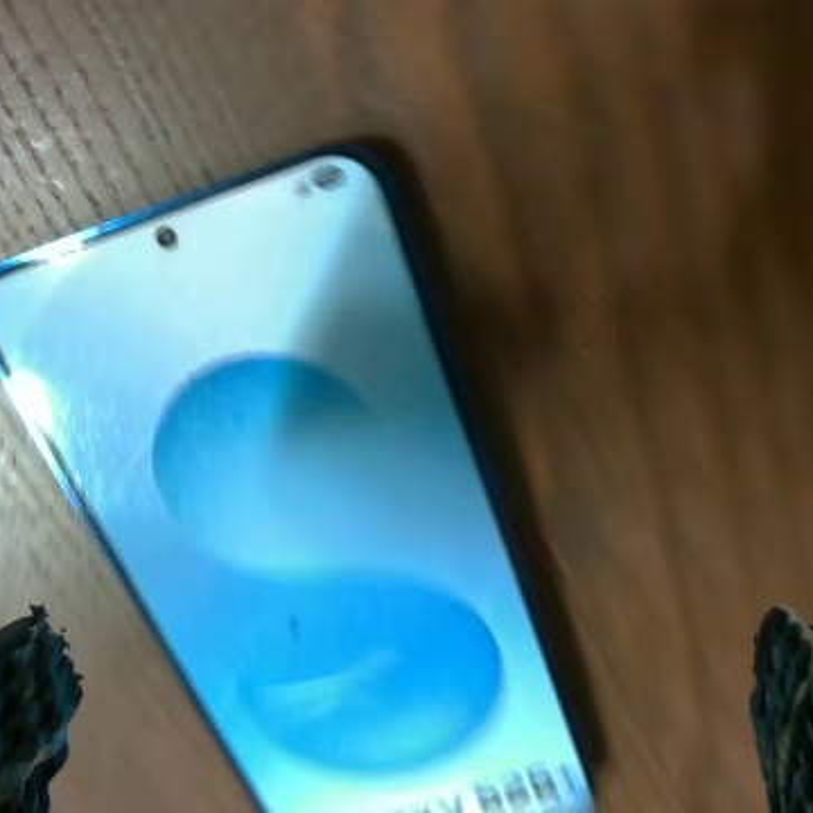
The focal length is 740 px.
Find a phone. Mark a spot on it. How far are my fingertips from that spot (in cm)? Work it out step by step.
Where the fingertips would meet: at (411, 667), depth ≈ 9.5 cm
Phone: at (215, 337), depth ≈ 12.8 cm
Forward = object depth - fingertip depth = 12.8 - 9.5 = 3.3 cm
Right of the fingertips ≈ -3.4 cm
Down from the fingertips ≈ -4.6 cm
Distance = √(forward² + right² + down²) = √(3.3² + (-3.4)² + (-4.6)²) = 6.6 cm
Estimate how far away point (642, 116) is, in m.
0.126
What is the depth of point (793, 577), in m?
0.161
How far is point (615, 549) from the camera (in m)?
0.156
